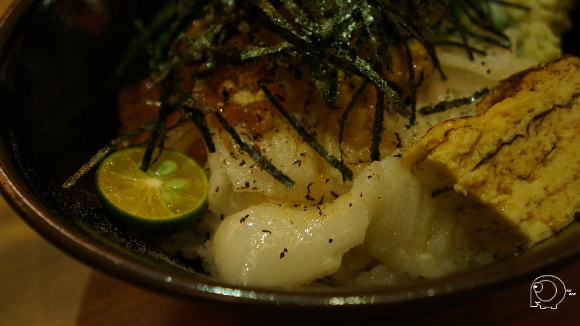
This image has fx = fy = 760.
The span of the lime slice located at (x=152, y=190) from edge to edge is 30 millimetres.
